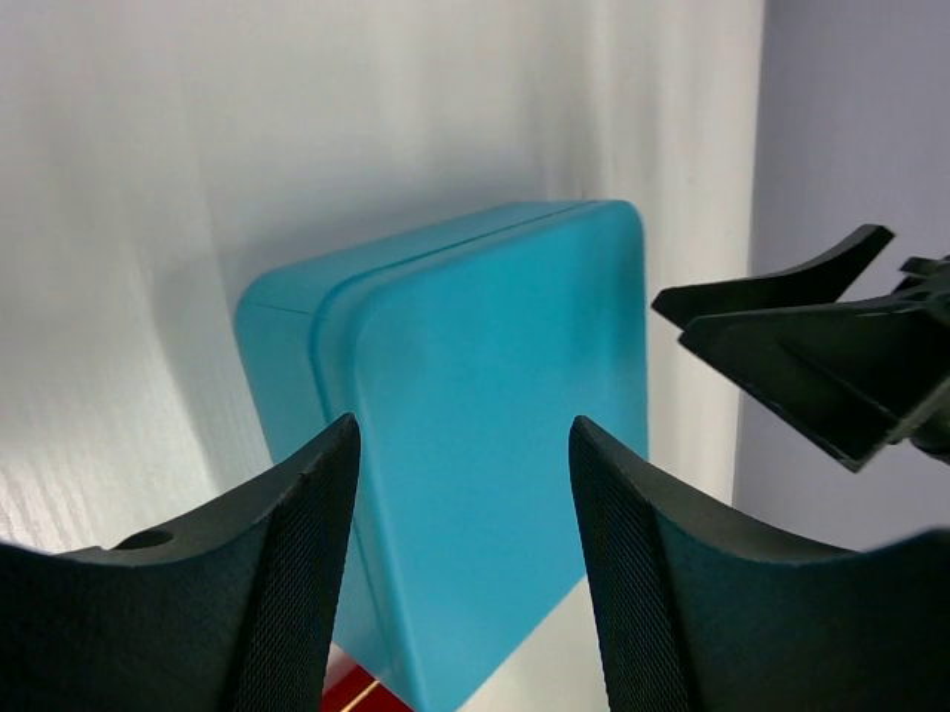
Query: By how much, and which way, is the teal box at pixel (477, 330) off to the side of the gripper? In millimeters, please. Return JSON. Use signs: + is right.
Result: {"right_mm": 4}
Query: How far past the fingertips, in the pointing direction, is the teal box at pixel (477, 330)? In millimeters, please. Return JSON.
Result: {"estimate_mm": 60}
